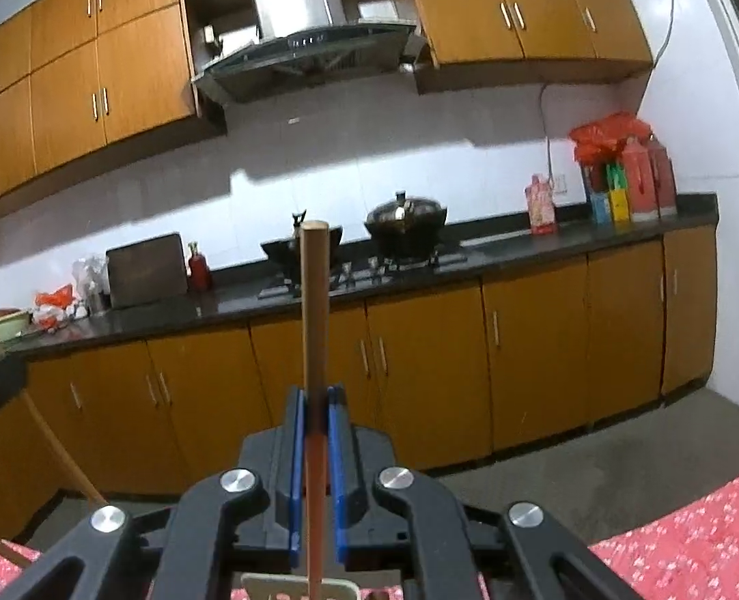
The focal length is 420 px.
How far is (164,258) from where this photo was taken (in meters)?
1.76

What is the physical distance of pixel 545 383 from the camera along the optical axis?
1399mm

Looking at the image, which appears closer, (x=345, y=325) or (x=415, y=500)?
(x=415, y=500)

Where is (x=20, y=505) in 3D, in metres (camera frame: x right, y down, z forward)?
(-1.414, 0.883, 1.130)

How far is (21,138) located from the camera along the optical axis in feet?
4.27

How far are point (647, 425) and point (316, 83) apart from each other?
2021mm

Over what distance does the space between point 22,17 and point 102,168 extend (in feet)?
3.31

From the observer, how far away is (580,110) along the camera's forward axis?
1770 mm

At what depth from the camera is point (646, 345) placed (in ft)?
4.57

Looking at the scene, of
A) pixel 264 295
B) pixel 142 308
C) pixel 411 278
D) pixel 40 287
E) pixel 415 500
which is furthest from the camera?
pixel 40 287

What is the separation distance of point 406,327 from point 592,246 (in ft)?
2.37

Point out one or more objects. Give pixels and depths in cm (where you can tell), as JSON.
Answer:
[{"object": "red flowered tablecloth", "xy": [726, 545]}, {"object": "lidded pot", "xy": [404, 218], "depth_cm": 146.9}]

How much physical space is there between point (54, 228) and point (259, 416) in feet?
5.11

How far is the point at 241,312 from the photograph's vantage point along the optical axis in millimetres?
1291

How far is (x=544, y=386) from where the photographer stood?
4.594 ft

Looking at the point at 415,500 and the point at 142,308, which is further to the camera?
the point at 142,308

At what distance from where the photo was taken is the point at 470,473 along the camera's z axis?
4.754 ft

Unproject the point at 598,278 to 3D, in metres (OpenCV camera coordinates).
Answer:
(0.818, -0.072, 1.331)
